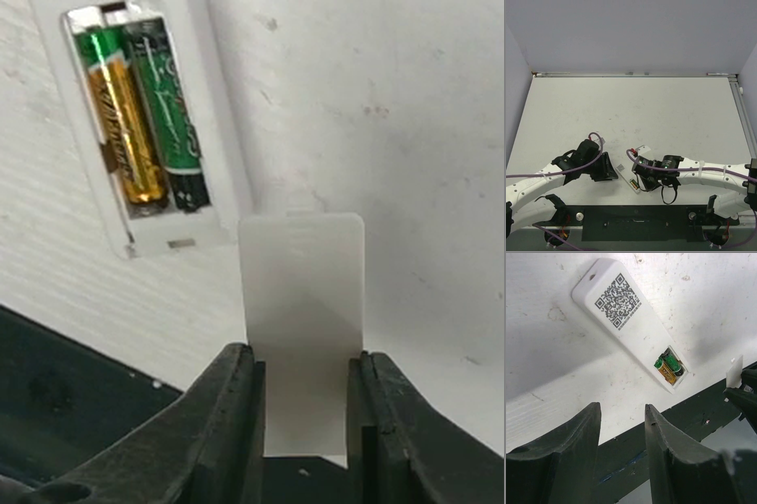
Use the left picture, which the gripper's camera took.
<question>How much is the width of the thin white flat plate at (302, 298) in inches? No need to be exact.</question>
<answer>1 inch</answer>
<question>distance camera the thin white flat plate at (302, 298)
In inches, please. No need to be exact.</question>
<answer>6 inches</answer>
